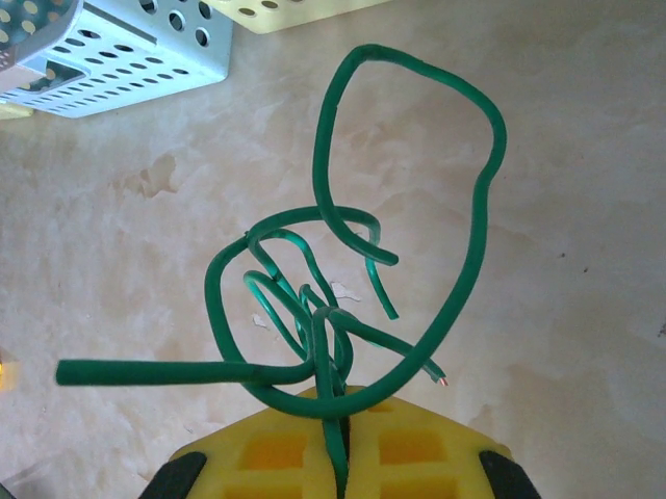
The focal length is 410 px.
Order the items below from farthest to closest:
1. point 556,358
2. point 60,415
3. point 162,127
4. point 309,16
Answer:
point 60,415 > point 162,127 > point 309,16 > point 556,358

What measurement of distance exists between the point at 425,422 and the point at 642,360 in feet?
0.292

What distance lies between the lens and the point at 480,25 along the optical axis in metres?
0.153

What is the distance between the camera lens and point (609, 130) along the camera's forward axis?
0.128 metres

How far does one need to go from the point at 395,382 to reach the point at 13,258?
1.521 feet

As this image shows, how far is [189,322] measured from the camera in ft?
0.788

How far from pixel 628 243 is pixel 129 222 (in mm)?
283

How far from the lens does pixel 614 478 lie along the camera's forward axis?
0.122 meters

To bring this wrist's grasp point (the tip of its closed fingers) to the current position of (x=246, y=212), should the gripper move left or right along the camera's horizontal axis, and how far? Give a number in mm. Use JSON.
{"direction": "left", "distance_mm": 47}

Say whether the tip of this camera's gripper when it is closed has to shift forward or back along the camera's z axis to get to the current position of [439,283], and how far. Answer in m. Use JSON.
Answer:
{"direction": "forward", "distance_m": 0.063}

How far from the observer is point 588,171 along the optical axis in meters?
0.131

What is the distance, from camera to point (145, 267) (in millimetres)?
270

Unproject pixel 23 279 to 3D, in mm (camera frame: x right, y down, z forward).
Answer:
(-293, 24, 383)

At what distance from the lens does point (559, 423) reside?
0.430ft

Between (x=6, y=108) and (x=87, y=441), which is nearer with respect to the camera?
(x=87, y=441)

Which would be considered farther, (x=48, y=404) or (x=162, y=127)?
(x=48, y=404)

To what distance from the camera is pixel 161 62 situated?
0.209 meters

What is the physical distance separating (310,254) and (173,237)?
11.8 cm

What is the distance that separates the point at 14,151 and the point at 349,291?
16.89 inches

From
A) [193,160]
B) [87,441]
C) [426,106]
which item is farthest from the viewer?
[87,441]

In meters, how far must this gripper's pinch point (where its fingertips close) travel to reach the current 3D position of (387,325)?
0.078

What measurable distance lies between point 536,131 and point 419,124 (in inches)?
1.74

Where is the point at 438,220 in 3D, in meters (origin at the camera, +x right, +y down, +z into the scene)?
(0.041, -0.013, 0.158)

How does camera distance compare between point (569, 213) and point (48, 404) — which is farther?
point (48, 404)

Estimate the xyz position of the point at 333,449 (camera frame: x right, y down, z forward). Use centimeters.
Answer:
(0.0, 3.1, 6.5)

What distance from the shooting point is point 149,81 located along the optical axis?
23.7 centimetres

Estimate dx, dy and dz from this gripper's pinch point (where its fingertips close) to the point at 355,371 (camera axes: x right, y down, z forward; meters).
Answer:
(0.009, 0.015, 0.081)
